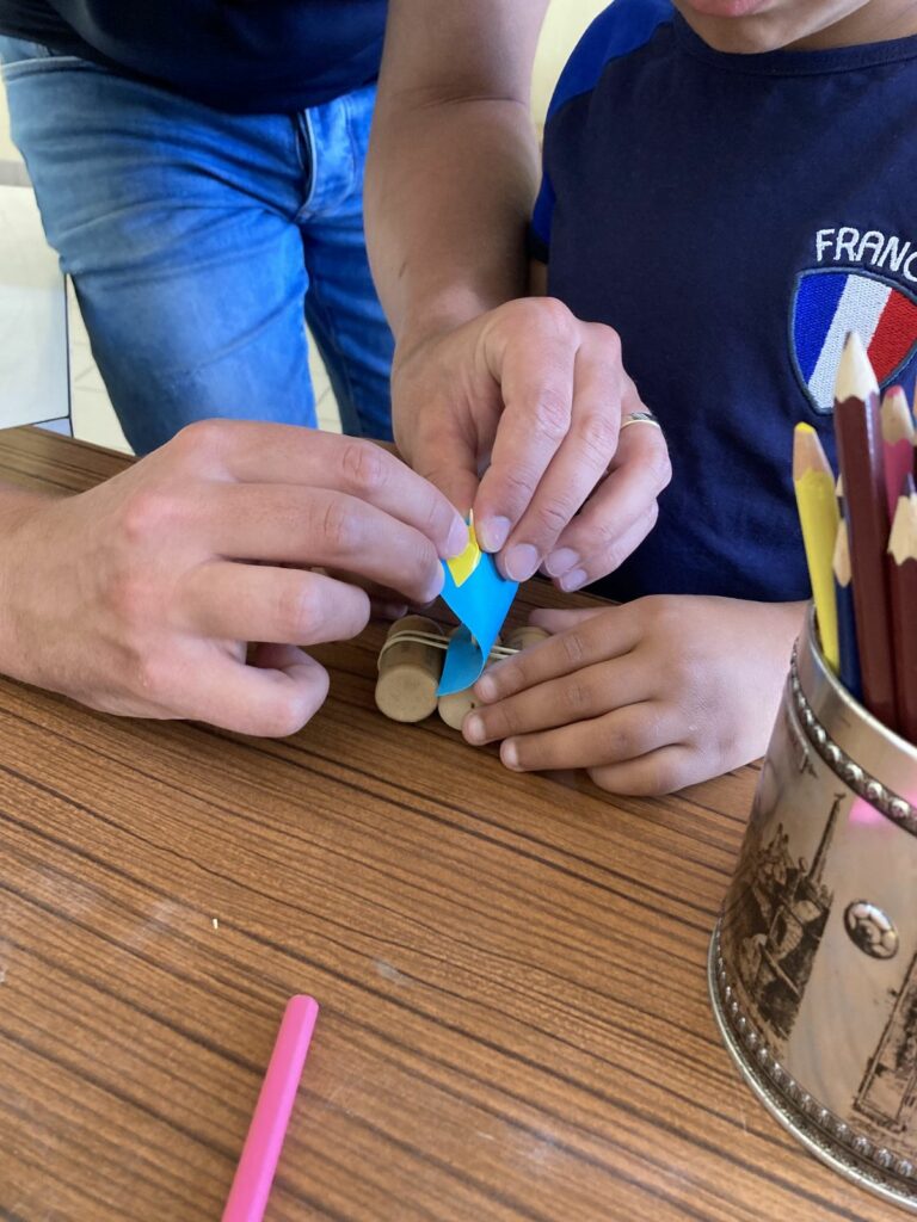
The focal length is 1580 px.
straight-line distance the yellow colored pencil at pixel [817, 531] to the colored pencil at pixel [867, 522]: 2 centimeters
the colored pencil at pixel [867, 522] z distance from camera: 39 centimeters
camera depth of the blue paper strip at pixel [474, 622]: 56 centimeters
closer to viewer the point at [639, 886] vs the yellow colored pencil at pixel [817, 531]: The yellow colored pencil at pixel [817, 531]
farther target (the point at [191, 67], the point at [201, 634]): The point at [191, 67]
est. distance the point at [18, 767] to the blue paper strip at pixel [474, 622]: 17 centimeters
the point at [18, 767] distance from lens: 54 centimeters
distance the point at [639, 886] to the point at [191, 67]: 53 centimeters
